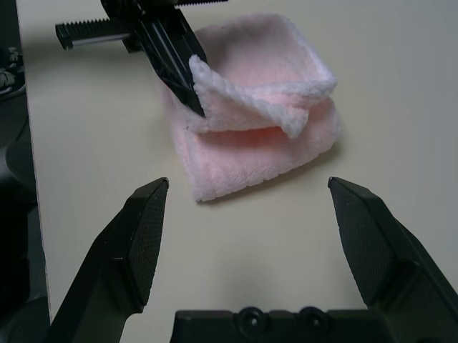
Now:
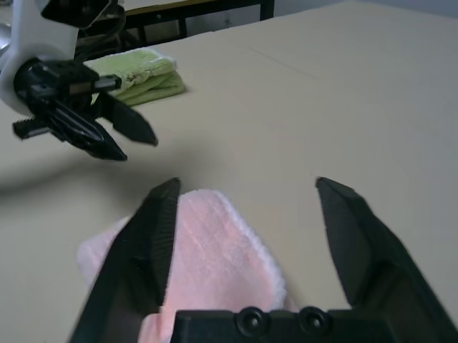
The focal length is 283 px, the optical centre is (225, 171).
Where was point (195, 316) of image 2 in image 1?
on the gripper
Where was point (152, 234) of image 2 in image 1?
on the gripper
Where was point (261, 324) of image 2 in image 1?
on the gripper
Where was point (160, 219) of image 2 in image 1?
on the gripper
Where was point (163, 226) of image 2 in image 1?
on the gripper
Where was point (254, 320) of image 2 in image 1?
on the gripper
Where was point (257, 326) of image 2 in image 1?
on the gripper
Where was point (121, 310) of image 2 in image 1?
on the gripper
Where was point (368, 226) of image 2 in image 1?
on the gripper
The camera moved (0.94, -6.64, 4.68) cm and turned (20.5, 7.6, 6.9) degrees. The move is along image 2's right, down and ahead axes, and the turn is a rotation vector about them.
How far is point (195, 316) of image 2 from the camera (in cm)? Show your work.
Match in image 1: it moves with the camera, so can't triangulate
Estimated depth ~ 6.6 cm
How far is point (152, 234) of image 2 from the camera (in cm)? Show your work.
Match in image 1: it moves with the camera, so can't triangulate
Estimated depth ~ 9.3 cm
